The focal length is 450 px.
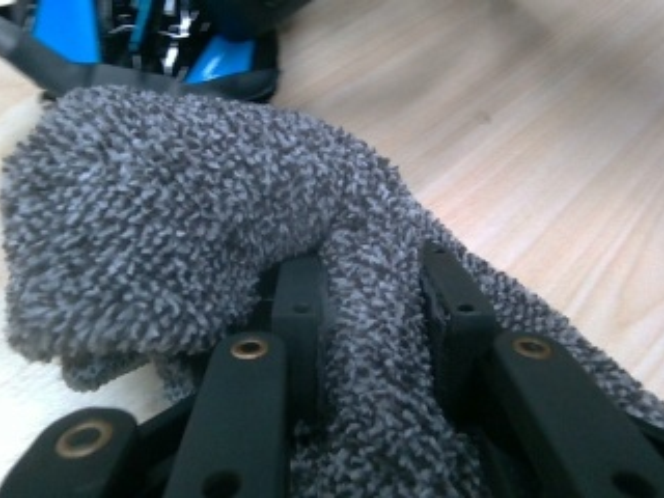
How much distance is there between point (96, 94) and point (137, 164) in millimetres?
17

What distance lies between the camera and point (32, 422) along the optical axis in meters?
0.101

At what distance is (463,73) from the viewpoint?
0.172 m

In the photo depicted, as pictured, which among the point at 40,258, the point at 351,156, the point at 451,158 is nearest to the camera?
the point at 40,258

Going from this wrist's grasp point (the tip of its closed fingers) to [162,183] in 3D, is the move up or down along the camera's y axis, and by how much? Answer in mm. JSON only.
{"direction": "up", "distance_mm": 18}

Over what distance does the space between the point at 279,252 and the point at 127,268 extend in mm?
27

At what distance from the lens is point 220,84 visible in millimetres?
108

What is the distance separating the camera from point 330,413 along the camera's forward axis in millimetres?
68

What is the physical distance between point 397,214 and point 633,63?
0.575 feet

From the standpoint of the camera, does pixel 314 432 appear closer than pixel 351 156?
Yes

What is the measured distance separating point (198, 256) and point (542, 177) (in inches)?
5.27

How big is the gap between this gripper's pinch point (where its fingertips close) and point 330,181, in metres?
0.035

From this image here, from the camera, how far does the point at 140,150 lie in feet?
0.234

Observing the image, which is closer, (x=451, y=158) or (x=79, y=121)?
(x=79, y=121)

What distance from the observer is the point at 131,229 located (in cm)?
6.8

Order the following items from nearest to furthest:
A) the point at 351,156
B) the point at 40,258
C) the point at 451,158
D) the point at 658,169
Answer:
the point at 40,258
the point at 351,156
the point at 451,158
the point at 658,169

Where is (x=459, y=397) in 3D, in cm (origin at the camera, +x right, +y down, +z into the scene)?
(2.0, 2.3, 7.2)

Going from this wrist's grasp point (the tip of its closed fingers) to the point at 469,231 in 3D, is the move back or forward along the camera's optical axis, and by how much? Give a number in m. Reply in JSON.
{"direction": "forward", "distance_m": 0.032}

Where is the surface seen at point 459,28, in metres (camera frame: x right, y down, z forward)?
(0.051, -0.089, 0.181)

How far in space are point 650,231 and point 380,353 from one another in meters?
0.143

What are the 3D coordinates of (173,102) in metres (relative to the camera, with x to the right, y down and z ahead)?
(-0.028, -0.026, 0.079)

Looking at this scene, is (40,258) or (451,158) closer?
(40,258)

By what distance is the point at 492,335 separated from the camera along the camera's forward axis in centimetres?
7.0

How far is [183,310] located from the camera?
6.9cm

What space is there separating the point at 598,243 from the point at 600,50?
96mm

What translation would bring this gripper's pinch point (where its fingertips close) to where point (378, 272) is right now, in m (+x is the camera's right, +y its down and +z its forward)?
(0.002, -0.003, -0.031)

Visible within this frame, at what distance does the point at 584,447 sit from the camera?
49 mm
